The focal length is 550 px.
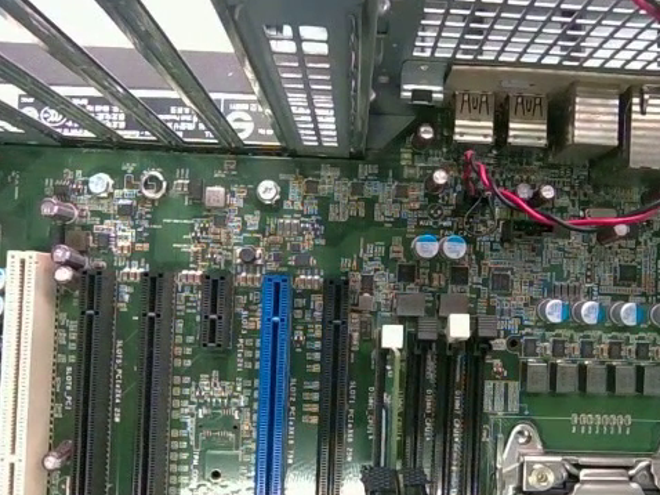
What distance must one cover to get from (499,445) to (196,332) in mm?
113

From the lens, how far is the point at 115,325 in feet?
0.629

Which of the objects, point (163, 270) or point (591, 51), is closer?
point (591, 51)

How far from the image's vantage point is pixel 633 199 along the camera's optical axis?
19.0 centimetres

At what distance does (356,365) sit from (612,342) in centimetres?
9.1

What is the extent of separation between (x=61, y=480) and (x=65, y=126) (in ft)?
0.391

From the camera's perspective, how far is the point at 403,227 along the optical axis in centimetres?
19.2

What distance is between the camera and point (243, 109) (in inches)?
6.07

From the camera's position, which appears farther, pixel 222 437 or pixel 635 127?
pixel 222 437

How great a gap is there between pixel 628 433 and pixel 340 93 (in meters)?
0.154

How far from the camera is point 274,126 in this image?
0.549 ft

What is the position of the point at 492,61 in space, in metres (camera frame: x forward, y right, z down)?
(0.158, 0.047, -0.054)

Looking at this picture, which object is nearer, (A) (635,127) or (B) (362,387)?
(A) (635,127)

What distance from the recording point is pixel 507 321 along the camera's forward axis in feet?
0.616

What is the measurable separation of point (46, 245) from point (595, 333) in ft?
0.644

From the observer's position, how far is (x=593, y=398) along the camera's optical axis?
18.4cm

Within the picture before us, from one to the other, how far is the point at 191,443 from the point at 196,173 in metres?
0.094

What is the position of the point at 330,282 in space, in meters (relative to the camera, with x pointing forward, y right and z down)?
(0.188, 0.000, 0.012)

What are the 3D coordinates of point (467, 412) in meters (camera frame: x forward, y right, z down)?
(0.183, 0.048, 0.057)

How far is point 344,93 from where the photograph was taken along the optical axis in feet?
0.439

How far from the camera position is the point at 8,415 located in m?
0.178
